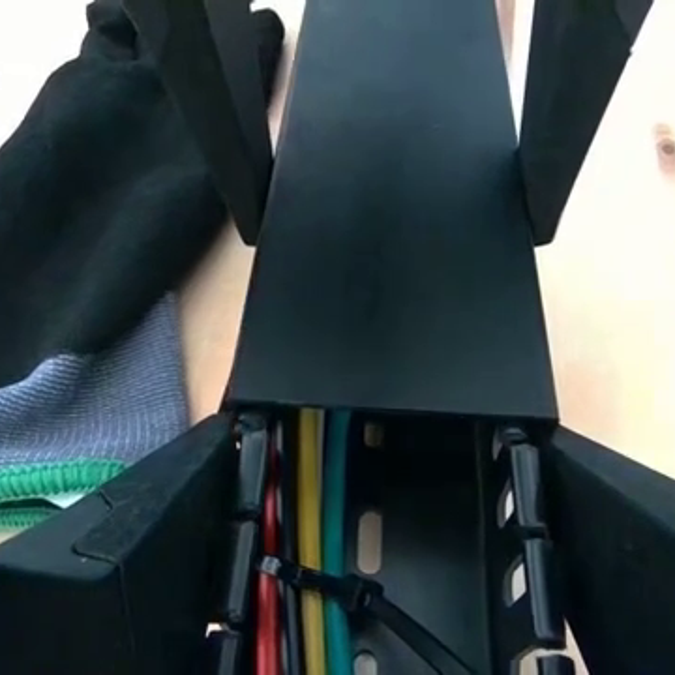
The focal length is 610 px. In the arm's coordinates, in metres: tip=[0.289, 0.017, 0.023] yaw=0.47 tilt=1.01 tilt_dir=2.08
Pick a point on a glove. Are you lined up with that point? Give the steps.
Glove: at (27, 319)
Where the gripper would land if lowered straight down: (386, 449)
Gap right in the picture ≈ -0.089 m
Gap up in the picture ≈ 0.048 m
Picture right, in the arm's axes = (cos(yaw), sin(yaw)) = (cos(0.47), sin(0.47)) = (0.892, 0.453)
Picture up, in the arm's axes = (-sin(yaw), cos(yaw)) = (-0.453, 0.892)
Move = gap right × picture right + gap up × picture up = -0.089 × (0.892, 0.453) + 0.048 × (-0.453, 0.892) = (-0.101, 0.002) m
Target = tip + move = (0.289, 0.017) + (-0.101, 0.002) = (0.188, 0.019) m
Length of the move = √((-0.101)² + 0.002²) = 0.101 m
Lined up (within 0.02 m)? 0.101 ≥ 0.02, so no
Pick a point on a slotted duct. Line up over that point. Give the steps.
Slotted duct: at (394, 246)
Where the gripper would land if lowered straight down: (386, 449)
Gap right in the picture ≈ 0.002 m
Gap up in the picture ≈ 0.029 m
Picture right, in the arm's axes = (cos(yaw), sin(yaw)) = (cos(0.47), sin(0.47)) = (0.892, 0.453)
Picture up, in the arm's axes = (-sin(yaw), cos(yaw)) = (-0.453, 0.892)
Move = gap right × picture right + gap up × picture up = 0.002 × (0.892, 0.453) + 0.029 × (-0.453, 0.892) = (-0.011, 0.027) m
Target = tip + move = (0.289, 0.017) + (-0.011, 0.027) = (0.278, 0.044) m
Length of the move = √((-0.011)² + 0.027²) = 0.029 m
Already lined up (within 0.02 m)? 0.029 ≥ 0.02, so no
